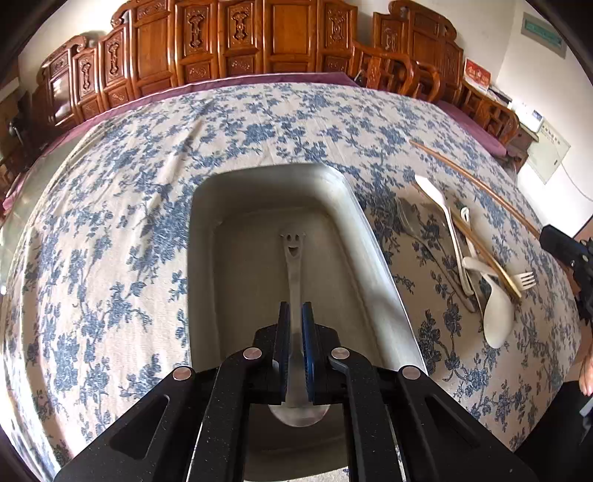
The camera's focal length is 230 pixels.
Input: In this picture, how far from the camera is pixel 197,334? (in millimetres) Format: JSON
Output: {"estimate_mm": 116}
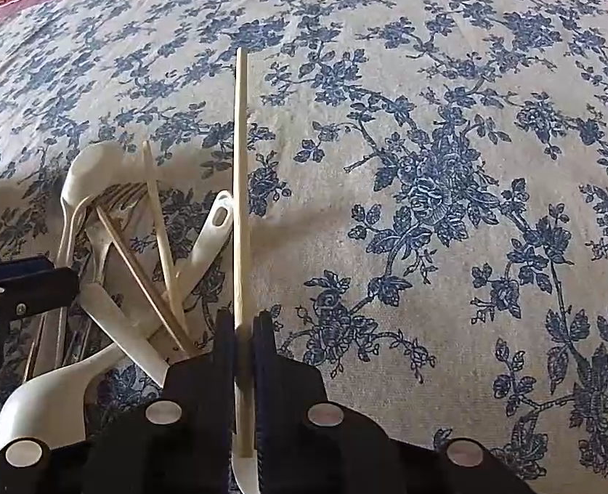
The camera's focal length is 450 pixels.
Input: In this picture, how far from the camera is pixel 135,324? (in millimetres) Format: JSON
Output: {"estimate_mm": 189}
